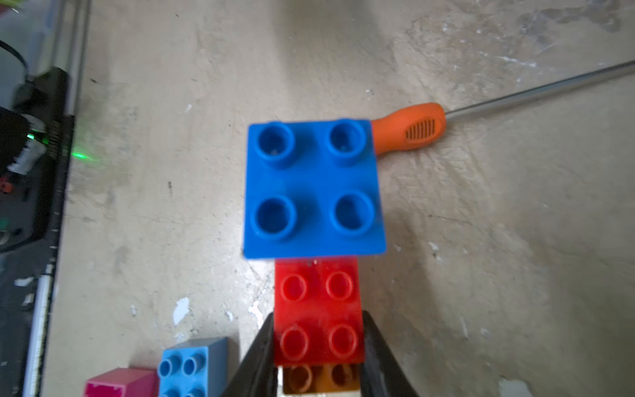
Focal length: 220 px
Wrist image vertical direction from the tool axis for the long red brick near column 317, row 309 = up
fingertips → the orange brick near column 319, row 379 = 0.020 meters
